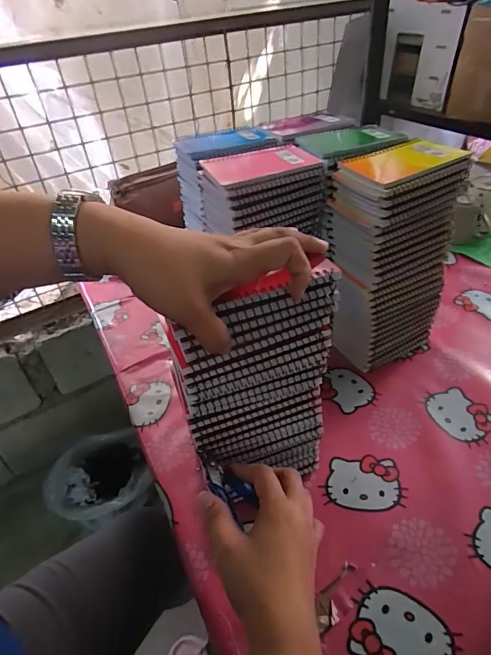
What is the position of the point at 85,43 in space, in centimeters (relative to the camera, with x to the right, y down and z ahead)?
(-31.1, -55.1, 79.2)

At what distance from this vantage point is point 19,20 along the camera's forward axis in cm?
160.0

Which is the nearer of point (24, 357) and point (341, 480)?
point (341, 480)

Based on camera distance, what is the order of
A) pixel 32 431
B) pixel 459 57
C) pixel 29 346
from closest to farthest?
pixel 459 57 → pixel 29 346 → pixel 32 431

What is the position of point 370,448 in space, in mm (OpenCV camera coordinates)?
(156, 151, 509)

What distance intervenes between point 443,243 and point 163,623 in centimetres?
104.8

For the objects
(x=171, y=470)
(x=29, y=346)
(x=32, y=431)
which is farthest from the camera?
(x=32, y=431)

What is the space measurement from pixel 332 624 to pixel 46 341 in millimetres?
927

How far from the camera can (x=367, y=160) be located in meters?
0.486

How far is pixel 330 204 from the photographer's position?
0.520m

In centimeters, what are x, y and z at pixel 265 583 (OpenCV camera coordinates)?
(1.4, 17.7, 28.2)

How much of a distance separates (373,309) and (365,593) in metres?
0.321

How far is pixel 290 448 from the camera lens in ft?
1.432

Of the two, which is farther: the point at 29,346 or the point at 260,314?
the point at 29,346

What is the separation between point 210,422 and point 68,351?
836 millimetres

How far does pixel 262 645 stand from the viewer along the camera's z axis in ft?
0.845

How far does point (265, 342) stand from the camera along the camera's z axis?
1.091ft

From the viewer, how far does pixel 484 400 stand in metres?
0.545

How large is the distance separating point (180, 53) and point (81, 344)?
748mm

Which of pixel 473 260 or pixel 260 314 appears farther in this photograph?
pixel 473 260

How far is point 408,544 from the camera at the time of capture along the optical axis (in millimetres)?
421

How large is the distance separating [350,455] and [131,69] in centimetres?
88.7

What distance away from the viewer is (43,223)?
260 mm
